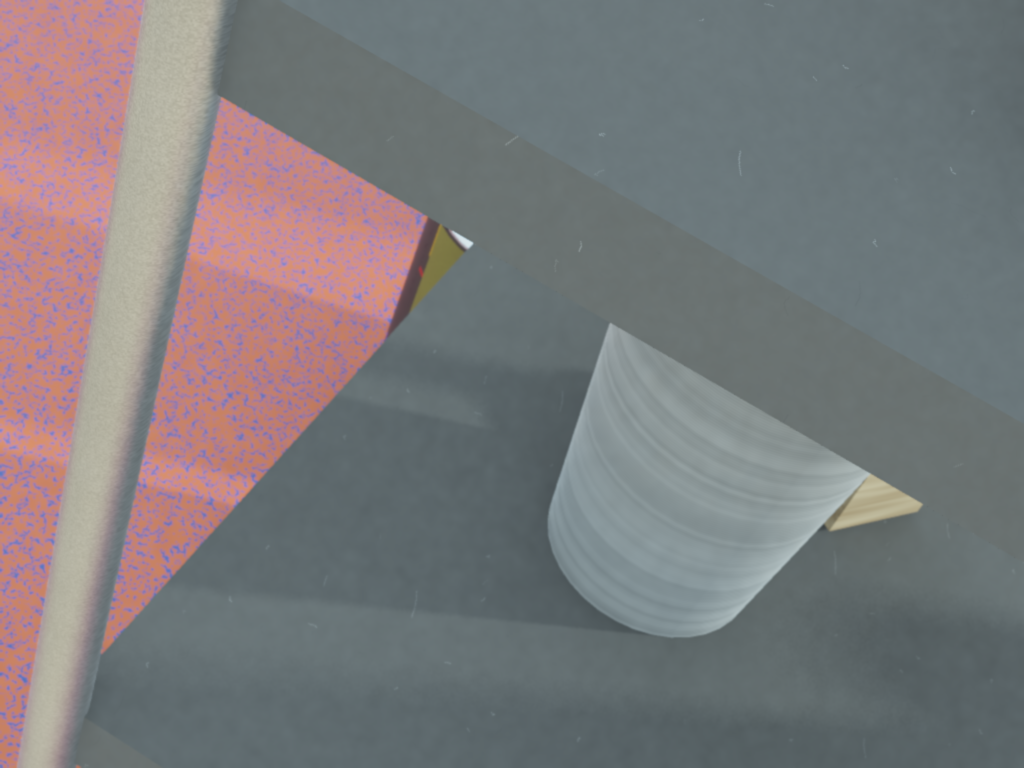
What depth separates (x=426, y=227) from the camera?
0.568 metres

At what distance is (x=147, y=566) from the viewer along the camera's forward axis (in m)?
0.564

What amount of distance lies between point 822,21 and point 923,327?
0.060 metres

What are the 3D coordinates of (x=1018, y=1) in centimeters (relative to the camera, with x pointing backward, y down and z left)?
(-25.2, -5.9, -7.8)

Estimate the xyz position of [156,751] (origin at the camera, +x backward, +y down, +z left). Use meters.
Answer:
(-0.312, 0.070, 0.068)

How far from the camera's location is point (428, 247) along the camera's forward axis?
22.22 inches

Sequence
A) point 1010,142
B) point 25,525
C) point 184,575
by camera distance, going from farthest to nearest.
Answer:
point 25,525, point 184,575, point 1010,142

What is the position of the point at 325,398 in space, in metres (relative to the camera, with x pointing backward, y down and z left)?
(-0.642, 0.006, 0.073)

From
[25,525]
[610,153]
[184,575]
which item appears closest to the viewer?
[610,153]

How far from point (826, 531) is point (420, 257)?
215mm

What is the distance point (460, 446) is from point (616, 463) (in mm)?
61

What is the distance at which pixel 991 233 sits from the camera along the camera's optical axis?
8.12 inches

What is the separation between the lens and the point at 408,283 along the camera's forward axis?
58.5 centimetres

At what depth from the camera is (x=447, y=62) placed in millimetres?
196

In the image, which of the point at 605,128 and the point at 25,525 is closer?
the point at 605,128

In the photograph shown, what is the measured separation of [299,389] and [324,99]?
0.446m

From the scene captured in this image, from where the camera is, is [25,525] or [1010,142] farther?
[25,525]

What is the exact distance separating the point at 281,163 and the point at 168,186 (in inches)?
20.58

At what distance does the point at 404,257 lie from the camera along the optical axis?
2.333 ft

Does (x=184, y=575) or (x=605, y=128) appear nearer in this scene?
(x=605, y=128)

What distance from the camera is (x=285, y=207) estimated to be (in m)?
0.710

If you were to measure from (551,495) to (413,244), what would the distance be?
13.69 inches

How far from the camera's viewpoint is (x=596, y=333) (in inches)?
16.91
